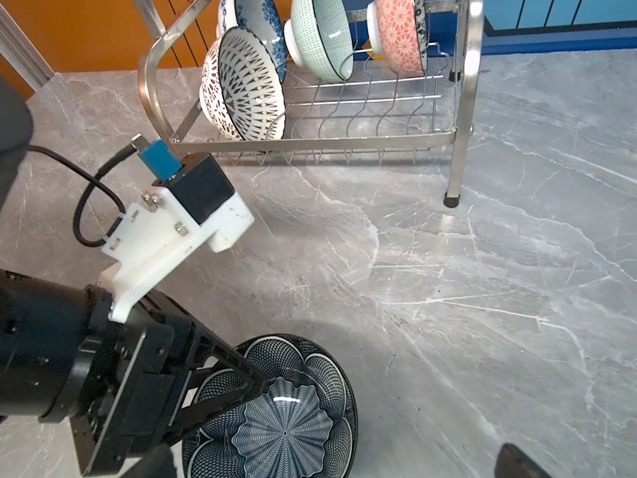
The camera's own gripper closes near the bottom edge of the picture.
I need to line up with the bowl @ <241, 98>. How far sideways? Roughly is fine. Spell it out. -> left one hundred sixteen millimetres
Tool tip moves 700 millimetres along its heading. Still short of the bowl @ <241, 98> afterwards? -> no
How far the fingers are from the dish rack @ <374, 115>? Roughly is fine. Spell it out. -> four hundred forty-one millimetres
